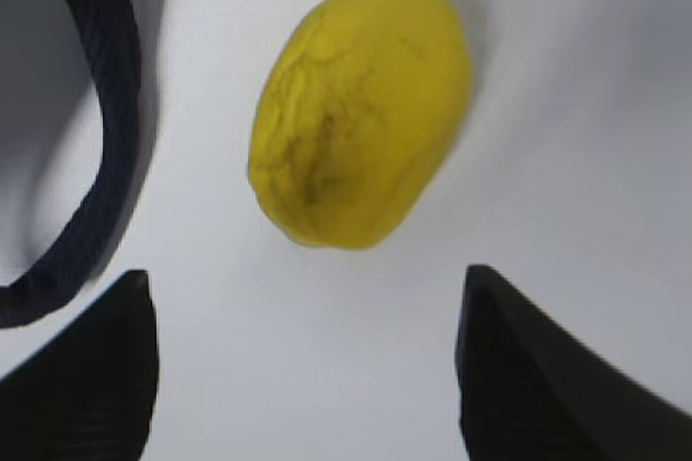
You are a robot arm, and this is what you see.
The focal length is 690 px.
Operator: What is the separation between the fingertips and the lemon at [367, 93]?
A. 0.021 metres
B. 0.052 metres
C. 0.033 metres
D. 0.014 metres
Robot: B
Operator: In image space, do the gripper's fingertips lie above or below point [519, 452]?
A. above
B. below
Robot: A
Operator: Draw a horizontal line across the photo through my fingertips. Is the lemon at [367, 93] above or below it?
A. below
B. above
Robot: B
